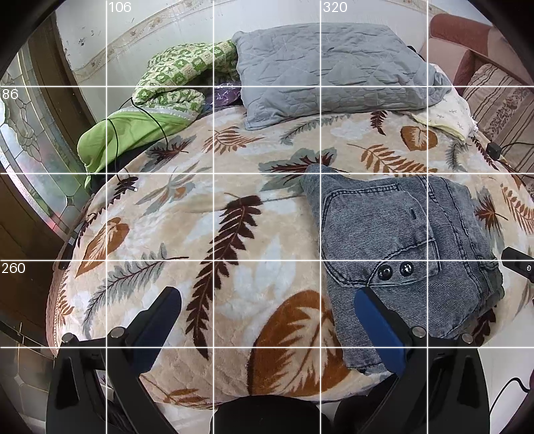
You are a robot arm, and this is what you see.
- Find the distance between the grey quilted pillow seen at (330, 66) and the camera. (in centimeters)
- 38.6 cm
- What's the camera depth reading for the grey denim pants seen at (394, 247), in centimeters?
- 16.6 cm
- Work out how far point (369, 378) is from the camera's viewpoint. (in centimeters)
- 15.8 cm
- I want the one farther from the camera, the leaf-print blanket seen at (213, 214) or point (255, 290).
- the leaf-print blanket seen at (213, 214)
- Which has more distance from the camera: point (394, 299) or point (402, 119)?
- point (402, 119)
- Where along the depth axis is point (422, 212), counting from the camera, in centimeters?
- 16.1 cm
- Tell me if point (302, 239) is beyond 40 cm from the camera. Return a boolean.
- false
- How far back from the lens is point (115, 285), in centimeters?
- 24.8 cm
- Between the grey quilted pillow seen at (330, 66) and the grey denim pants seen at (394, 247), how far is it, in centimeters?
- 49.1 cm
